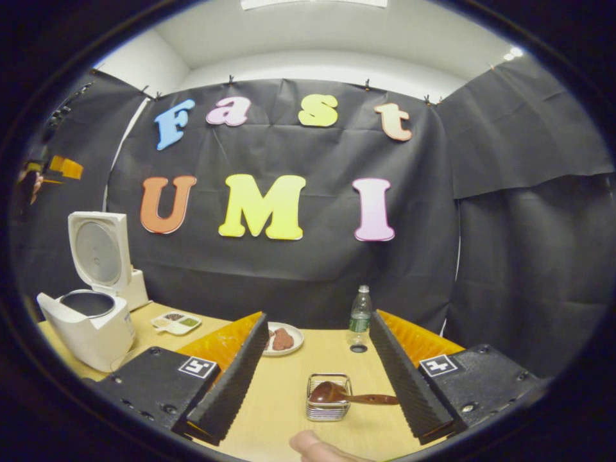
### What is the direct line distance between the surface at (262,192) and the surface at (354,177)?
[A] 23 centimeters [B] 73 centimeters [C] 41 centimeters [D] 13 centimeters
C

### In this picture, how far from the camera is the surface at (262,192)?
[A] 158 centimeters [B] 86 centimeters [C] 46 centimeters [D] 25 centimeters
B

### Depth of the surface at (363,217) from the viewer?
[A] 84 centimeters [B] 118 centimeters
A

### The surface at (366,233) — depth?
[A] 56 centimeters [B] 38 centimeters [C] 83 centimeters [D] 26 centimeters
C

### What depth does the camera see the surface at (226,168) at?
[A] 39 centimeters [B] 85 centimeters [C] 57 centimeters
B

